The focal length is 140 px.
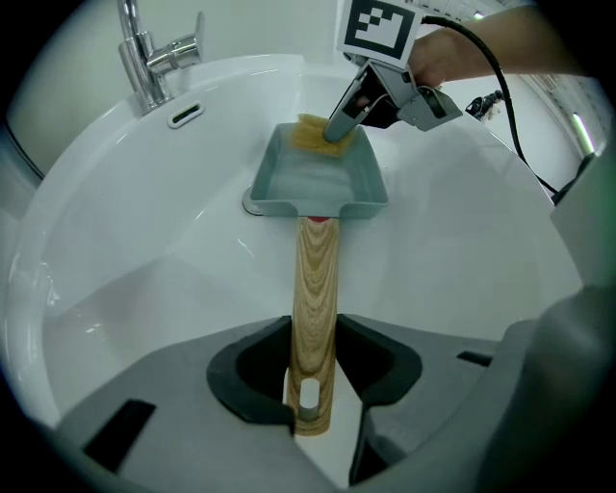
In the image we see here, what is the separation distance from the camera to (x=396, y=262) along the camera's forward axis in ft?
0.508

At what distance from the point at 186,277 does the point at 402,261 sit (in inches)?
9.97

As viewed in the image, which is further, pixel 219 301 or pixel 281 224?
pixel 281 224

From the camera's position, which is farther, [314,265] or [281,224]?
[281,224]

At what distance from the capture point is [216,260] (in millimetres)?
149

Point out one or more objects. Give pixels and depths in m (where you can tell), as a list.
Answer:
- square grey-green pan [318,180]: 0.206 m
- yellow loofah scrubber [313,136]: 0.194 m
- chrome tap [149,59]

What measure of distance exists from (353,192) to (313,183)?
60 mm

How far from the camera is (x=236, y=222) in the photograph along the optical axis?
0.173m

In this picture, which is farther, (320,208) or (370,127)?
(370,127)

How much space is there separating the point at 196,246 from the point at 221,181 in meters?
0.106

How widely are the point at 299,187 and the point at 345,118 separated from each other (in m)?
0.109

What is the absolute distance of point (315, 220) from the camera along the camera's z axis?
129 mm

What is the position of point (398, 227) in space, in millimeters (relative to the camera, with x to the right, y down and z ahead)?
(118, -24, 173)

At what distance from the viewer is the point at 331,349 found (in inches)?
3.33

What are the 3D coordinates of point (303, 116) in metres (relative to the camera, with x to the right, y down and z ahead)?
(-0.008, -0.197, 0.177)

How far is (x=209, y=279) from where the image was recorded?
139 mm

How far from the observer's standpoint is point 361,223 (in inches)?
6.79

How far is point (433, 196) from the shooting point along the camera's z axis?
0.199m
